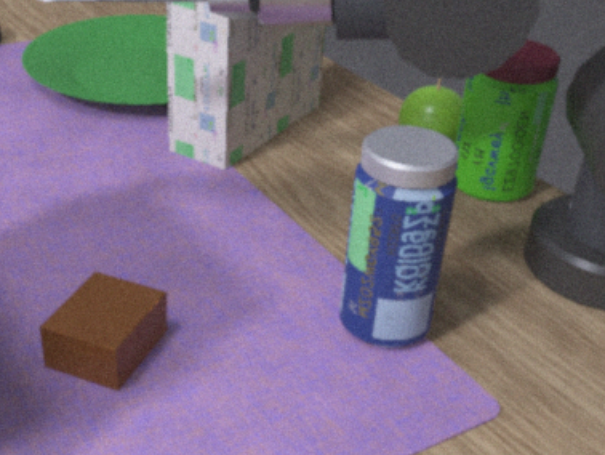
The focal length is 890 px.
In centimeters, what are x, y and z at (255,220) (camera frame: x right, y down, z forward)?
(-3.7, -0.6, 70.0)

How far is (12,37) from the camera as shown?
997mm

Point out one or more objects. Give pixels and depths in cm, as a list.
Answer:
- jar [397, 234]: 52.6 cm

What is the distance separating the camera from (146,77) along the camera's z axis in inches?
35.83

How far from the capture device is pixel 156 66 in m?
0.936

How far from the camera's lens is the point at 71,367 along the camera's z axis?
0.529 meters

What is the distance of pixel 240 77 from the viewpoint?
29.10 inches

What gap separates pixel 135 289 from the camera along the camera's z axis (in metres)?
0.558

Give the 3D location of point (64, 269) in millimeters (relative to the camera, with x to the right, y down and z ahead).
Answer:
(-168, 30, 626)

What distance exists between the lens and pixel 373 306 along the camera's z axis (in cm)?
55.7

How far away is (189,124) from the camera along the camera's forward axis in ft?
2.499
